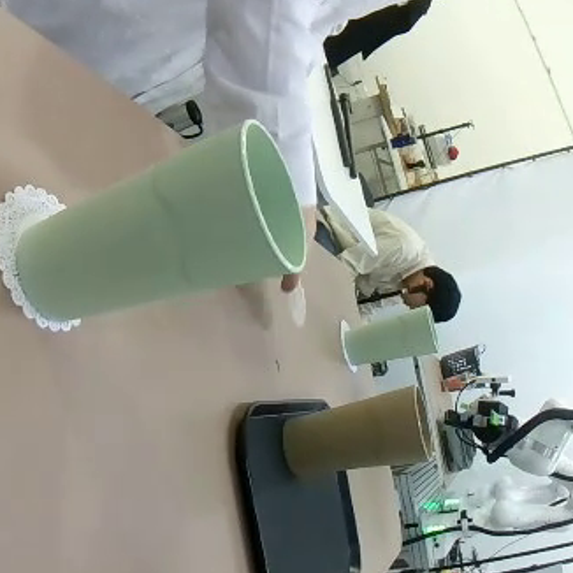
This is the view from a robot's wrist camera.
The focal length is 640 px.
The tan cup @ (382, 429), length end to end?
16.3 cm
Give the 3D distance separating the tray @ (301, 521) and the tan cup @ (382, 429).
14.5 cm
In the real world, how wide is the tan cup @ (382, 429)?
6.9 cm
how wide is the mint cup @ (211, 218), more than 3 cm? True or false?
true
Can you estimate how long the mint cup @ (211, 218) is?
17.0 cm
